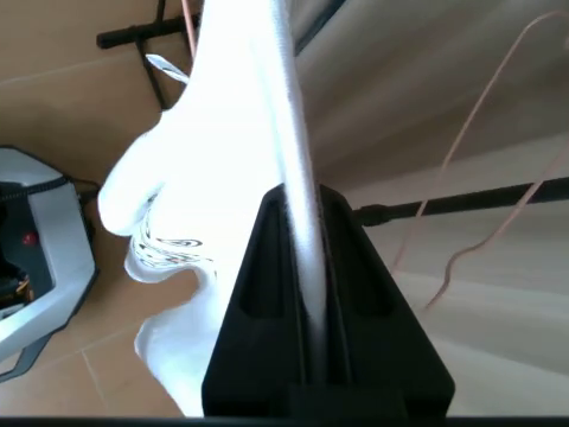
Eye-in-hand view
Work out how far the spot at (87, 132) is from the camera's viewpoint. -> 112.9 cm
camera-to-spot at (71, 61) minus camera-to-spot at (65, 223)? -> 23.7 cm
The spot at (547, 118) and the spot at (42, 46): which is further from the camera? -> The spot at (42, 46)
I'd like the distance from the camera to the spot at (36, 133). -> 107.3 cm
camera to the spot at (88, 26) distance pls -> 114.0 cm
Can you measure the spot at (65, 223) to the spot at (42, 46)? -> 58.4 cm
How far is the spot at (88, 26) to the spot at (36, 133)? -> 36.6 cm
